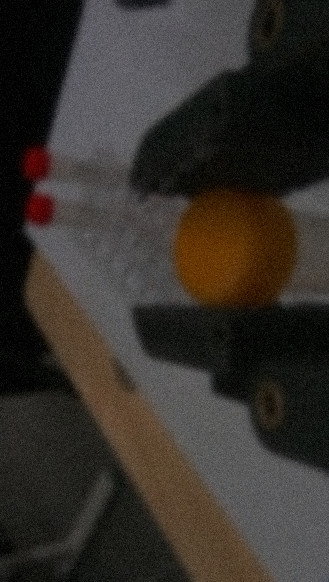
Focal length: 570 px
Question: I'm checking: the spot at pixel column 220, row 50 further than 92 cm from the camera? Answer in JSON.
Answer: {"result": false}

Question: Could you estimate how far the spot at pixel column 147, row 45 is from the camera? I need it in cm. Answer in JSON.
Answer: {"result_cm": 49.5}

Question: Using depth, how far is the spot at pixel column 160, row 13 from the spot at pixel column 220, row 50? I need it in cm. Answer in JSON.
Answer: {"result_cm": 9.5}

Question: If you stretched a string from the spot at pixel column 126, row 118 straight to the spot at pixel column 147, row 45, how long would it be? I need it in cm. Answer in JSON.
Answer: {"result_cm": 6.5}

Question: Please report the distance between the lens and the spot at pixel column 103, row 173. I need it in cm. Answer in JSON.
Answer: {"result_cm": 41.5}

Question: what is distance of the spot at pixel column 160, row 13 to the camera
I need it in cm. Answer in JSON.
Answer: {"result_cm": 48.2}

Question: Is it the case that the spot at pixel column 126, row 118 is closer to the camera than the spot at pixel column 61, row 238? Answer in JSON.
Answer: {"result": true}

